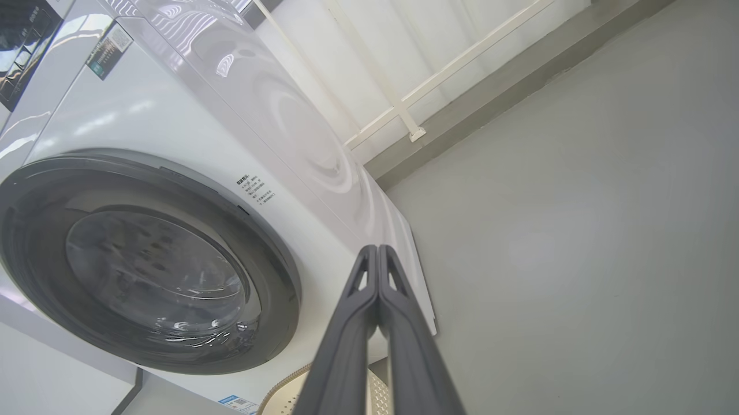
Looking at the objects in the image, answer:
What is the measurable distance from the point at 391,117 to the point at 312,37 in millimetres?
450

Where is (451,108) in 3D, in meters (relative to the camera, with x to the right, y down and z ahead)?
(0.385, -0.565, 1.288)

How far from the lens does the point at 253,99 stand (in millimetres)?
458

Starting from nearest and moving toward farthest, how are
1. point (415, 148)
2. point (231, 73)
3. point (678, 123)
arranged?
point (231, 73), point (678, 123), point (415, 148)

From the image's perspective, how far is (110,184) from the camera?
0.357 meters

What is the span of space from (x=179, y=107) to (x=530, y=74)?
118.2 centimetres

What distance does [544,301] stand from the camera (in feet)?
1.748

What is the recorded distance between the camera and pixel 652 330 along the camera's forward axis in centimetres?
39.8

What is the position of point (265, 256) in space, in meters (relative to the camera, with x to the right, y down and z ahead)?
(-0.153, 0.039, 0.422)

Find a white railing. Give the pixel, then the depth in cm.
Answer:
(399, 106), 122.6 cm

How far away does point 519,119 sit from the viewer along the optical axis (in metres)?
1.020

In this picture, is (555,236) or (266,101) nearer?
(266,101)

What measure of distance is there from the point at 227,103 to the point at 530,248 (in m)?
0.649

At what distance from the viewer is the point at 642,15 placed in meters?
0.925

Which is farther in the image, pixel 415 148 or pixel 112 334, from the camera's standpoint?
pixel 415 148

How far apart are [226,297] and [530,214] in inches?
28.43

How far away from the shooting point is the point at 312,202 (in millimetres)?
440

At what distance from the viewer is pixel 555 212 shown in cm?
65.5
